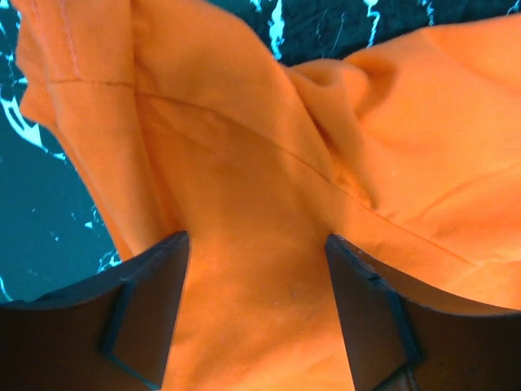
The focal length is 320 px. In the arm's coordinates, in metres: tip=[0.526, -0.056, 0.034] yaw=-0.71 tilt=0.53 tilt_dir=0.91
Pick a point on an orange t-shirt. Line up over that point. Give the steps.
Orange t-shirt: pixel (386, 147)
Going straight down, the gripper lands at: (257, 239)
Gap right in the picture ≈ 0.052 m
Gap up in the picture ≈ 0.045 m
Picture right, in the arm's axes = (cos(yaw), sin(yaw)) = (cos(-0.71), sin(-0.71)) = (0.758, -0.652)
Picture up, in the arm's axes = (-sin(yaw), cos(yaw)) = (0.652, 0.758)
Move = gap right × picture right + gap up × picture up = 0.052 × (0.758, -0.652) + 0.045 × (0.652, 0.758) = (0.069, 0.000) m
Target = tip + move = (0.526, -0.056) + (0.069, 0.000) = (0.595, -0.056) m
Length of the move = √(0.069² + 0.000²) = 0.069 m
Lined up already (within 0.02 m)? 0.069 ≥ 0.02, so no
